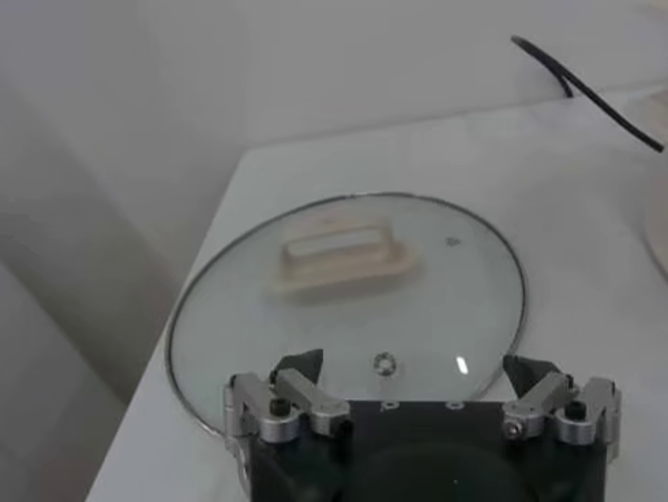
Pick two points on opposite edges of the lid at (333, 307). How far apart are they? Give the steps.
Real span ≈ 28.0 cm
Endpoints: (169, 328), (523, 283)
Span in the image = √((523 − 169)² + (328 − 283)²) = 357 px
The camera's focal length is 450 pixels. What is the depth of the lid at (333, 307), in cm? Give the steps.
Distance = focal length × real span ÷ span in the image = 450 × 28.0 ÷ 357 = 35.3 cm
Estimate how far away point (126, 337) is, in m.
0.80
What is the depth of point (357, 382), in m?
0.29
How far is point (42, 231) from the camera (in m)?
0.66
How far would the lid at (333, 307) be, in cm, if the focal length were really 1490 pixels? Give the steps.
Distance = focal length × real span ÷ span in the image = 1490 × 28.0 ÷ 357 = 116.9 cm
